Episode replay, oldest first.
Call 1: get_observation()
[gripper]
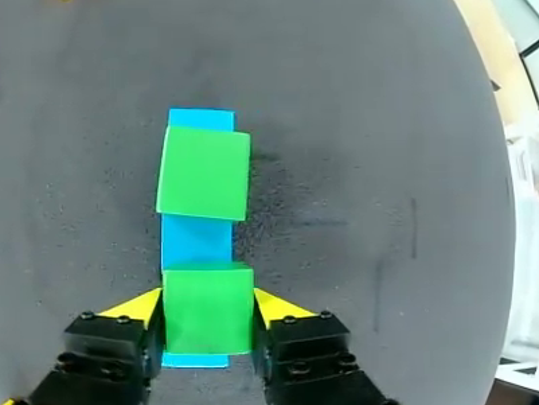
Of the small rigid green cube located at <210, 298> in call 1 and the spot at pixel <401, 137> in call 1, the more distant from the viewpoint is the spot at pixel <401, 137> in call 1.
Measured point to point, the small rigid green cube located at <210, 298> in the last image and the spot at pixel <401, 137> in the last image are seventeen centimetres apart.
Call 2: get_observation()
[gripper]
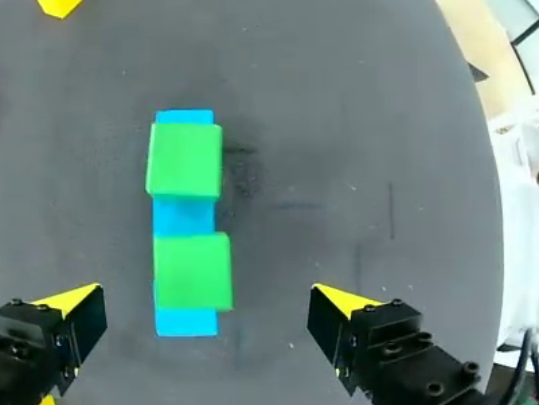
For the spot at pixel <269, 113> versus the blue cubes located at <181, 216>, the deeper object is the spot at pixel <269, 113>.
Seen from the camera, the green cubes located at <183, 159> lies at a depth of eleven centimetres.
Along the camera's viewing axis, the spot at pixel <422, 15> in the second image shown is twenty-five centimetres out.
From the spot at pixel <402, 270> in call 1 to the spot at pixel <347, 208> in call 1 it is six centimetres.
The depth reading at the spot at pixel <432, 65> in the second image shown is twenty-four centimetres.
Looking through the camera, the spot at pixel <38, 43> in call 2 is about fifteen centimetres away.
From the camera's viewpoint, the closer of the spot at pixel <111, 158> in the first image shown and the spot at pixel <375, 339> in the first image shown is the spot at pixel <111, 158> in the first image shown.
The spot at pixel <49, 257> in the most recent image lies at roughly fourteen centimetres from the camera.
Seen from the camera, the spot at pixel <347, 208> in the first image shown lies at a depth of seventeen centimetres.
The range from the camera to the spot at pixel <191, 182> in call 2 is eleven centimetres.
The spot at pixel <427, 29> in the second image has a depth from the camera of twenty-five centimetres.
